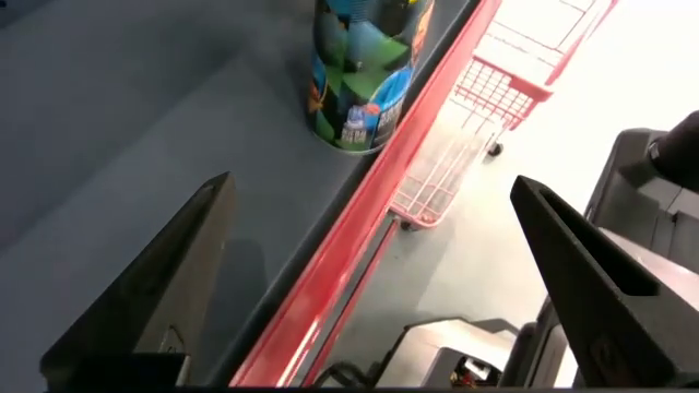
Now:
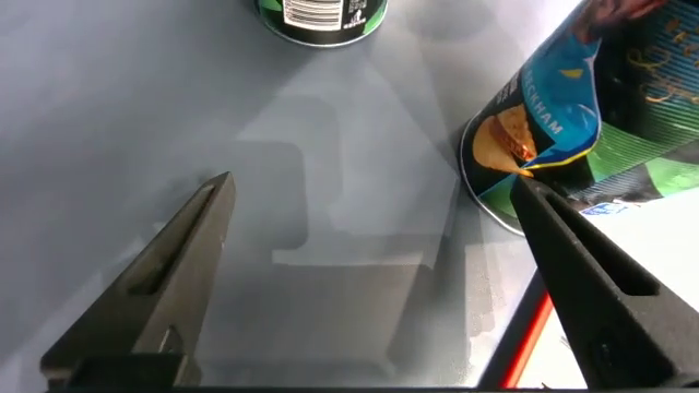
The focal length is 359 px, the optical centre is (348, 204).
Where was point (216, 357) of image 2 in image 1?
[171, 211]
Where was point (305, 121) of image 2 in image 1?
[224, 98]
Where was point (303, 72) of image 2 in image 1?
[223, 74]
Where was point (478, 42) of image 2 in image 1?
hidden
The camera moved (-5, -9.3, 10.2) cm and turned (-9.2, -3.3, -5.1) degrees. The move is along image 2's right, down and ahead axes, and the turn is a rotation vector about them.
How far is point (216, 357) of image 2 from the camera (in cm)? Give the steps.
Match in image 1: (171, 211)
Lens distortion: small
With the camera's turn undone = (171, 211) rotated by (9.2, 3.3, 5.1) degrees = (197, 139)
Disparity in y = 139 − 357 = -218 px
Pixels from centre = 139 − 204 = -65 px
Depth = (focal length × move down − pixels from centre × move ahead) / disparity = (359 × (-9.3) − (-65) × 10.2) / (-218) = (-3338.7 − (-663)) / (-218) = -2675.7 / (-218) = 12.3 cm
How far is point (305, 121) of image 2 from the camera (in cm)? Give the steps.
Match in image 1: (224, 98)
Lens distortion: small
With the camera's turn undone = (224, 98) rotated by (9.2, 3.3, 5.1) degrees = (252, 24)
Disparity in y = 24 − 121 = -97 px
Pixels from centre = 24 − 204 = -180 px
Depth = (focal length × move down − pixels from centre × move ahead) / disparity = (359 × (-9.3) − (-180) × 10.2) / (-97) = (-3338.7 − (-1836)) / (-97) = -1502.7 / (-97) = 15.5 cm
